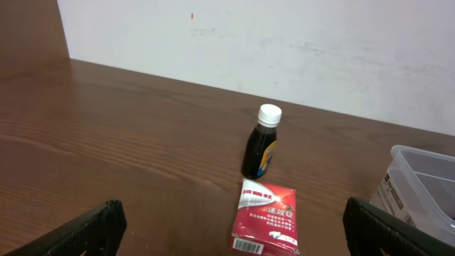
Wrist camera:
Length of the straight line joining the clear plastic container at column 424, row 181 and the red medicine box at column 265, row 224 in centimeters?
22.8

